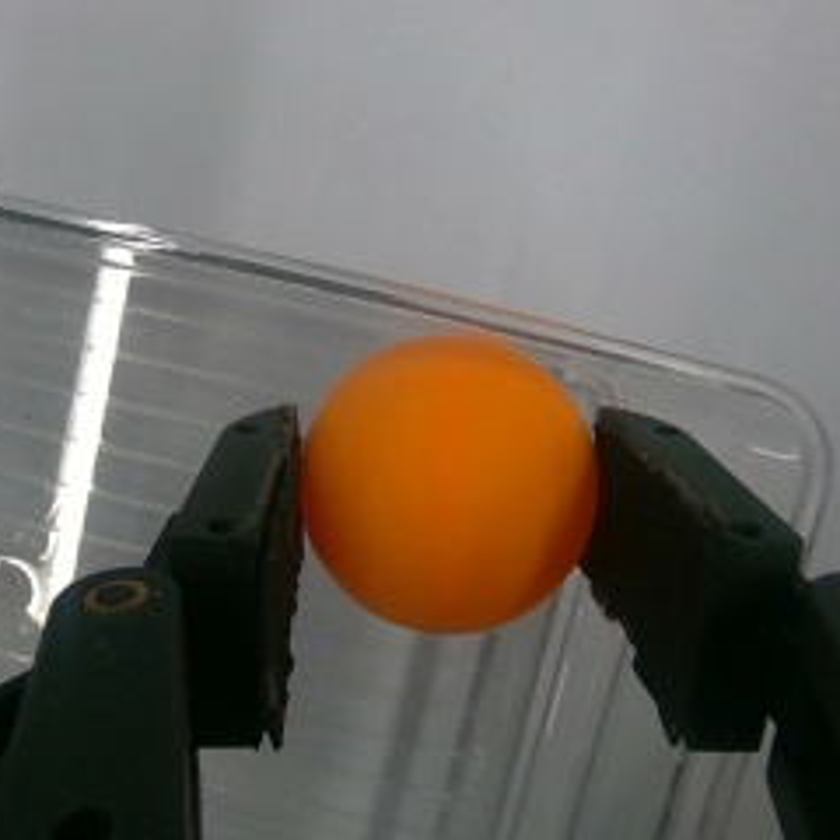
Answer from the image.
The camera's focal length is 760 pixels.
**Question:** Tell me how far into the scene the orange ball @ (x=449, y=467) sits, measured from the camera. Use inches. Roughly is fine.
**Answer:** 3 inches

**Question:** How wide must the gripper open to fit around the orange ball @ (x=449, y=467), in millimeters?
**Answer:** 34 millimeters

